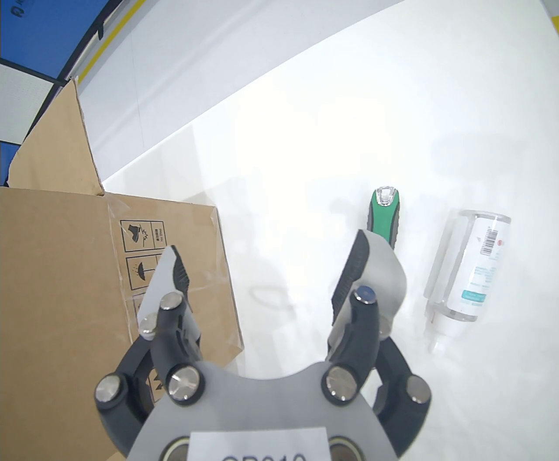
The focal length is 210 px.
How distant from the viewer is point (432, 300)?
0.201m

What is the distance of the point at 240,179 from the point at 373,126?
7.47 inches

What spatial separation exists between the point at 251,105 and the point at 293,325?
32.1 cm

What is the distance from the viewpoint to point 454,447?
211 millimetres

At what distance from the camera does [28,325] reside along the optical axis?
14.2 centimetres

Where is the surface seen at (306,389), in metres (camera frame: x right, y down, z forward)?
(0.011, 0.043, 0.060)

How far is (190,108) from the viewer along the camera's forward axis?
125.6cm

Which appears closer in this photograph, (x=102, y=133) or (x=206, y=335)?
(x=206, y=335)

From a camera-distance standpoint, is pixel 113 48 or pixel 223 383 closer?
pixel 223 383

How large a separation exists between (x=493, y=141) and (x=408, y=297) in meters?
0.174

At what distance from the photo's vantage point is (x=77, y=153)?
0.637ft

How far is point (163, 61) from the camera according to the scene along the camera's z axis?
53.38 inches

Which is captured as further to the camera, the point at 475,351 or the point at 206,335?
the point at 206,335

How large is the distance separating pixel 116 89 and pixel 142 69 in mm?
322

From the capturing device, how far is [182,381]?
61 millimetres

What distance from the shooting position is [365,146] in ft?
0.770

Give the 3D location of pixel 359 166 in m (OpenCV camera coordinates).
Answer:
(0.104, -0.080, 0.240)
